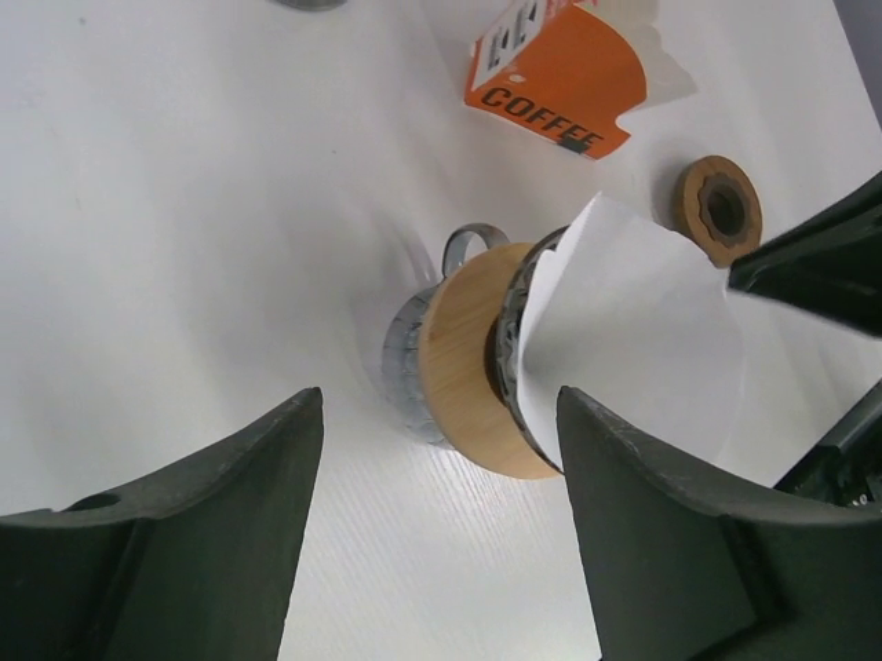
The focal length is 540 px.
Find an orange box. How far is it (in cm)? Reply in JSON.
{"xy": [556, 72], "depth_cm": 34.1}
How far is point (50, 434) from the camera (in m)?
0.27
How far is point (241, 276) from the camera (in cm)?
31.7
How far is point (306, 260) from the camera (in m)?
0.33
